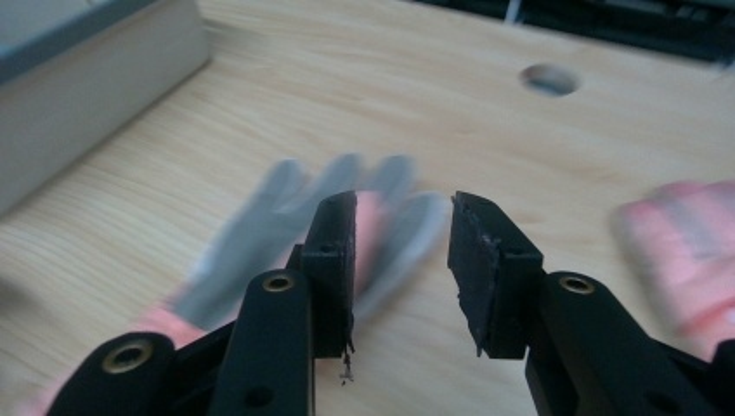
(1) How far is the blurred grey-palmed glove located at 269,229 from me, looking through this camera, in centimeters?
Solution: 21.4
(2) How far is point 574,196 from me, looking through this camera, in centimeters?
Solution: 26.0
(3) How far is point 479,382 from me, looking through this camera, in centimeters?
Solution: 18.8
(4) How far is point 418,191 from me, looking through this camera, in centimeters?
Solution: 26.5
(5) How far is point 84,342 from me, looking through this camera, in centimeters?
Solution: 20.3
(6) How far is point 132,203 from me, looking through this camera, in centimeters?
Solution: 26.1
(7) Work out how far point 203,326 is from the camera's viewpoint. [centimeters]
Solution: 17.4
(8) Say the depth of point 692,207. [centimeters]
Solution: 21.8
